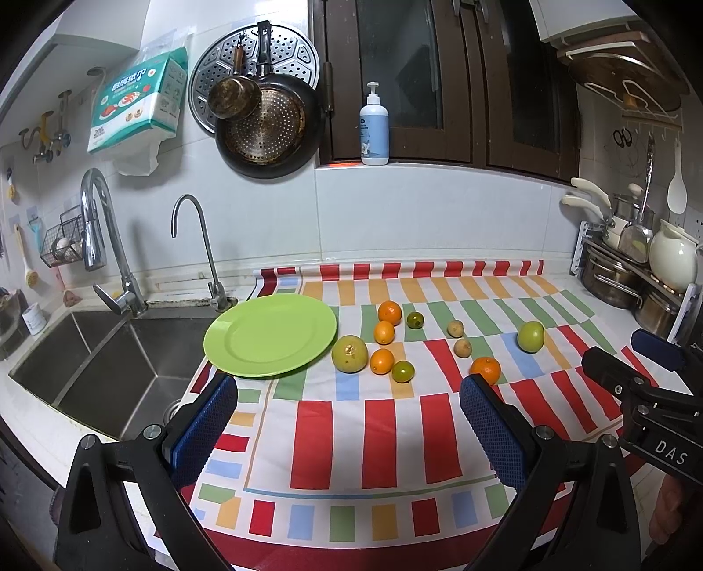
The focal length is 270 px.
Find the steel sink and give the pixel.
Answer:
(94, 365)

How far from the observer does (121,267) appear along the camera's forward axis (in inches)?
19.19

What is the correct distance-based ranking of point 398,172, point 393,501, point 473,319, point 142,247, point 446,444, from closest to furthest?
point 393,501 < point 446,444 < point 473,319 < point 398,172 < point 142,247

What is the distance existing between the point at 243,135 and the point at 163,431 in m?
0.528

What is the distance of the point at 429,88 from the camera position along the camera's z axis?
47.4cm

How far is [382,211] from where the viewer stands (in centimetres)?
55.5

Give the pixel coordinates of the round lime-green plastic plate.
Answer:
(269, 335)

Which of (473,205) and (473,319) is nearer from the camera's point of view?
(473,319)

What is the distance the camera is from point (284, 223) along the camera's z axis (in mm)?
564

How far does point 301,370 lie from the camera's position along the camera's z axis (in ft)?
1.184

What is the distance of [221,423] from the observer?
87 millimetres

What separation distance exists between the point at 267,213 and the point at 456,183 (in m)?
0.419

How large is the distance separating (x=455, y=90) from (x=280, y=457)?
771 mm

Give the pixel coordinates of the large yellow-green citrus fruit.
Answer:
(349, 354)

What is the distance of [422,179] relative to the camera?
1.700ft

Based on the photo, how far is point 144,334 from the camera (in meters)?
0.550

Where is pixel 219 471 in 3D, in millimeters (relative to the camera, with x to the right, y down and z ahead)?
(-138, 184, 221)

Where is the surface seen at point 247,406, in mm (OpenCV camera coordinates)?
(-127, 136, 305)

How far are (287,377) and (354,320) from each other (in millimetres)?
165

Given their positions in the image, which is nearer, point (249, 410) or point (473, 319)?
point (249, 410)
